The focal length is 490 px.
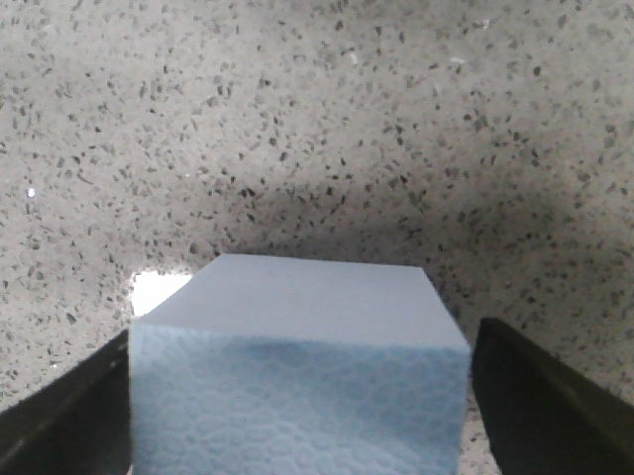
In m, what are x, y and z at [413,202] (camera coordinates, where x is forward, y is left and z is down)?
(0.141, -0.029, -0.007)

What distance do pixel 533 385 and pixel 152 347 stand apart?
6.9cm

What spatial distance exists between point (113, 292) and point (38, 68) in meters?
0.069

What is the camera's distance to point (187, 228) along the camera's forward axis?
0.146 m

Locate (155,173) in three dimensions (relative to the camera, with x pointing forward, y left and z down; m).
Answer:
(0.145, 0.047, -0.015)

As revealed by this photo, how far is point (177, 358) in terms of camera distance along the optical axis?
85 mm

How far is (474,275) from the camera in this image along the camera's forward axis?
0.142 m

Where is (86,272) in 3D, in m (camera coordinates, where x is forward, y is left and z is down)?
(0.150, 0.069, 0.014)

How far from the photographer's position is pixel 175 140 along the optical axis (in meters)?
0.143

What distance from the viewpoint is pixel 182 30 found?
139 millimetres

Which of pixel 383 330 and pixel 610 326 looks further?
pixel 610 326

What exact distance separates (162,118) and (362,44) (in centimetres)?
6.1

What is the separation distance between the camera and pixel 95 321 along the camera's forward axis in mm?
152

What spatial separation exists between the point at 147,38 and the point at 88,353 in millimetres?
97

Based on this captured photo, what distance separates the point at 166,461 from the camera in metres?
0.088

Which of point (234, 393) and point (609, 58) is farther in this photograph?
point (609, 58)

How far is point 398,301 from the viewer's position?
0.347 ft

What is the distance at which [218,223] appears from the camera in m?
0.145

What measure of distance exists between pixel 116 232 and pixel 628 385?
0.158 m

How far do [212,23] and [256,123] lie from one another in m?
0.030
